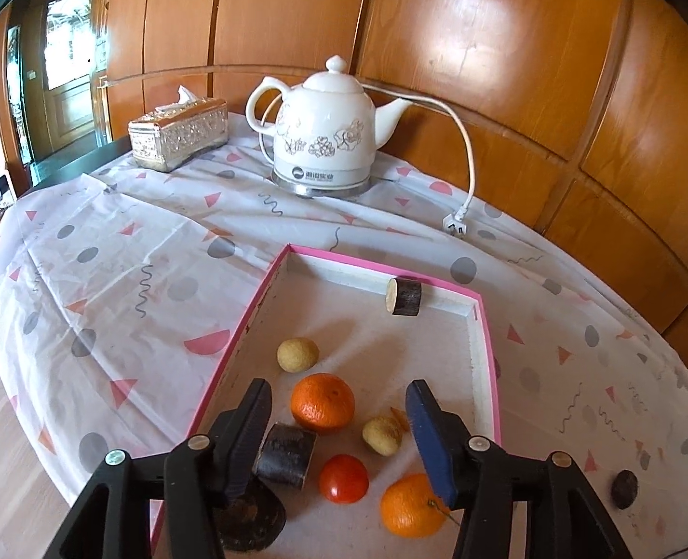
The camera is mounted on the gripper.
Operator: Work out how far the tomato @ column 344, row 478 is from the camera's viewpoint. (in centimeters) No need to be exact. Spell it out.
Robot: Thirteen centimetres
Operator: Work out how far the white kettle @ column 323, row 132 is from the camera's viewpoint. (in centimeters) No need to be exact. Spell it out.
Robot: Thirty-four centimetres
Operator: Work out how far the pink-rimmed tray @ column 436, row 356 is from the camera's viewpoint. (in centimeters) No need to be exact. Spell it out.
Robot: Twenty-three centimetres
